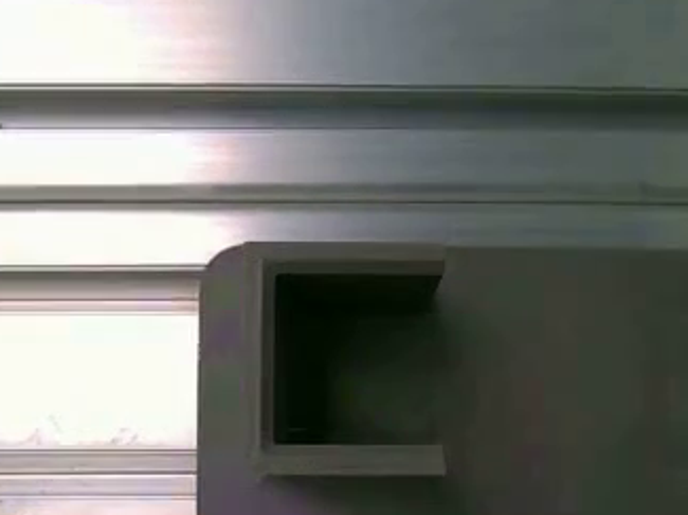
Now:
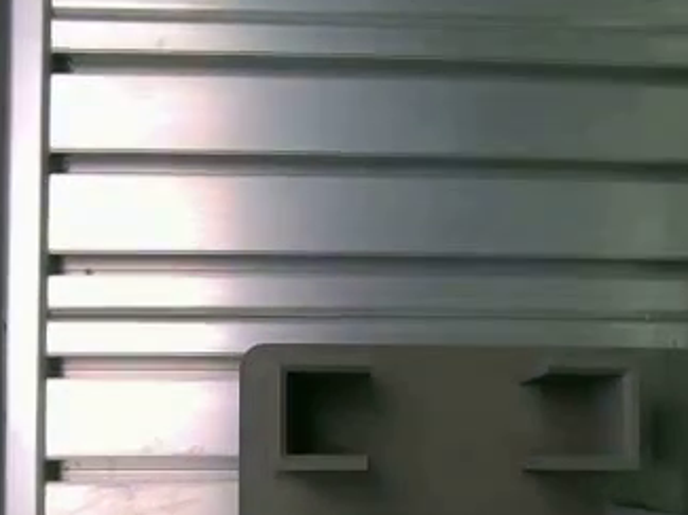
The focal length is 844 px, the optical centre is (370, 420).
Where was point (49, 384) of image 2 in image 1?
out of view
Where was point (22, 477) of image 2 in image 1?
out of view
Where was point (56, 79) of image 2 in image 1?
out of view
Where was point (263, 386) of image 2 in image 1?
[239, 316]
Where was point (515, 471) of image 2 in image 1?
out of view
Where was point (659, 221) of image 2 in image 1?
out of view
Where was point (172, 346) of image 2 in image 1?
[84, 253]
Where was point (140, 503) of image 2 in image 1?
out of view
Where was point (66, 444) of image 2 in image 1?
out of view
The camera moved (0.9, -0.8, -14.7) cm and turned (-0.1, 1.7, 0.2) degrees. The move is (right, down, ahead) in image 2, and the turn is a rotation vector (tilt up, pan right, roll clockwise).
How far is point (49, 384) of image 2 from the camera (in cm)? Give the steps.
Match in image 1: out of view, so can't triangulate
Estimated depth ~ 32.4 cm
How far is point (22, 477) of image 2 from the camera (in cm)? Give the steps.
Match in image 1: out of view, so can't triangulate
Estimated depth ~ 32.2 cm
